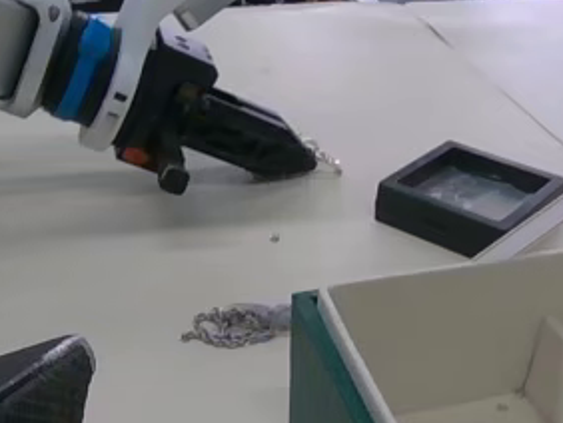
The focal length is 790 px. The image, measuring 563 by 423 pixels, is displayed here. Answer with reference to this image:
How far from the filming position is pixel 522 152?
451 millimetres

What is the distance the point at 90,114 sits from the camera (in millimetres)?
364

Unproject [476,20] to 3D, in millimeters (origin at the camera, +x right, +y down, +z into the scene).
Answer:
(164, -159, 678)

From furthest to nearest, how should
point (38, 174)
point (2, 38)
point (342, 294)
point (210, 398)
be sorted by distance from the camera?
point (38, 174), point (2, 38), point (210, 398), point (342, 294)

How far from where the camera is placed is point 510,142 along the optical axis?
1.515 feet

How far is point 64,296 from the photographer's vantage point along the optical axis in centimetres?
32.0

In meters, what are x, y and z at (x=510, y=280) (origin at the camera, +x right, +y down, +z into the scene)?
(0.071, 0.022, 0.242)

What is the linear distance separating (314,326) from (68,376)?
0.129 m

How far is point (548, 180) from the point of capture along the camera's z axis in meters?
0.388

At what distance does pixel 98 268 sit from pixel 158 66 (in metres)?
0.094

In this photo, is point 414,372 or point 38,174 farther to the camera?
point 38,174

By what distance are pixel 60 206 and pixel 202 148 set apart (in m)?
0.075

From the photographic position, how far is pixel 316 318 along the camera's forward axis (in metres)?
0.218

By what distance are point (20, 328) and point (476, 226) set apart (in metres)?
0.198

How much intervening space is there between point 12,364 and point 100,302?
241mm

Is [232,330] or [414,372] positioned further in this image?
[232,330]

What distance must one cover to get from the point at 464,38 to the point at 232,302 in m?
0.393

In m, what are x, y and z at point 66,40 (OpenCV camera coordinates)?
(-0.094, -0.073, 0.355)

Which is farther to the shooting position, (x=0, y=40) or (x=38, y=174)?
(x=38, y=174)

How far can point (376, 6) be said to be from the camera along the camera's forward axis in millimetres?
712

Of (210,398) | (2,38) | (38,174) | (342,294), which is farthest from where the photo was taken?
(38,174)

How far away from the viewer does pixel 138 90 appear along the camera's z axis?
360 millimetres

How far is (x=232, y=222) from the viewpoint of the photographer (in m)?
0.377
